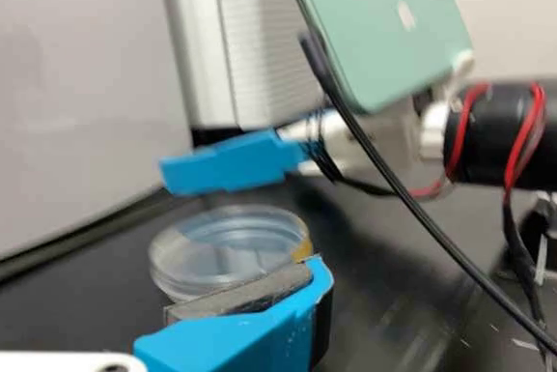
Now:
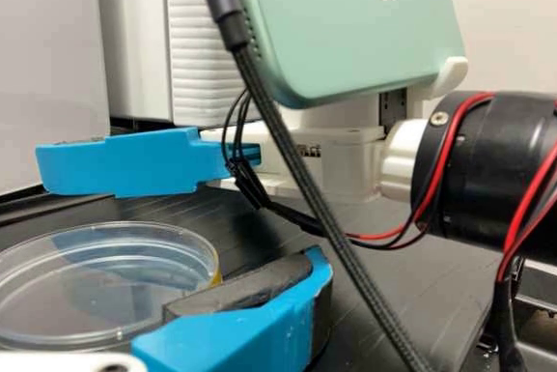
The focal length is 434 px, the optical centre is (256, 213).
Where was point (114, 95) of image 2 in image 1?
[187, 110]
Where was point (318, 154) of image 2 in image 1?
[374, 137]
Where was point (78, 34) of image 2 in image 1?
[160, 65]
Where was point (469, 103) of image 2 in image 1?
[475, 93]
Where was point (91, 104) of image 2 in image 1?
[172, 120]
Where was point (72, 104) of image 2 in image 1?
[159, 121]
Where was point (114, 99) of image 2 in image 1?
[187, 113]
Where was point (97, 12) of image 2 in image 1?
[172, 45]
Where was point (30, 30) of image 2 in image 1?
[127, 67]
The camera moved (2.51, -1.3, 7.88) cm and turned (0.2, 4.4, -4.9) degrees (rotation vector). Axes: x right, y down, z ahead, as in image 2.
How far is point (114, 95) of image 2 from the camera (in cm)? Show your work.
Match in image 1: (187, 110)
Lens distortion: small
Without the rotation = (187, 110) rotated by (-0.2, -4.4, 4.9) degrees = (162, 103)
Shift in x = 162 − 114 = 48 px
Pixels from centre = 162 − 256 = -94 px
Depth = (focal length × move right − pixels from centre × move ahead) ÷ shift = (434 × 2.51 − (-94) × 7.88) ÷ 48 = (1089.34 − (-740.72)) ÷ 48 = 1830.06 ÷ 48 = 38.1 cm
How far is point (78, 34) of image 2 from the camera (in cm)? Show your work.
Match in image 1: (160, 65)
Lens distortion: small
Without the rotation = (160, 65) rotated by (-0.2, -4.4, 4.9) degrees = (138, 55)
Shift in x = 138 − 78 = 60 px
Pixels from centre = 138 − 256 = -118 px
Depth = (focal length × move right − pixels from centre × move ahead) ÷ shift = (434 × 2.51 − (-118) × 7.88) ÷ 60 = (1089.34 − (-929.84)) ÷ 60 = 2019.18 ÷ 60 = 33.7 cm
